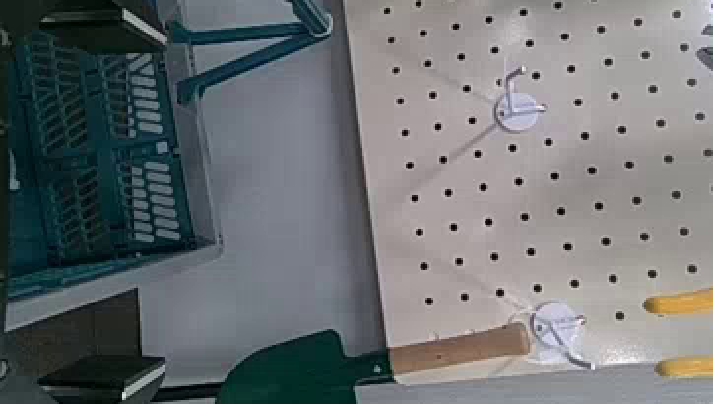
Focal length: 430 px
Question: The point at [154, 336] or the point at [491, 56]: which one is farther away from the camera?
Answer: point at [154, 336]

Question: Can you tell if the point at [440, 357] is more than 54 centimeters away from the camera? (yes/no)
Answer: No

Question: Is the crate at [101, 144] less than 78 centimeters from the camera? (yes/no)
Answer: Yes

Question: Given the point at [536, 205] and the point at [270, 146], return the one closer to the camera.
Answer: point at [536, 205]

Question: From the camera, how far is the point at [251, 308], in cm? No need to be exact. Digits only.
Answer: 41

Question: Checking: how far is the point at [477, 399] from my camera right now, in cm? No need to be exact. Digits only.
Answer: 36

Question: Give an estimate of the distance between the crate at [101, 144] and the point at [251, 308]. [cm] No need to be exact. Digits only.
Answer: 19

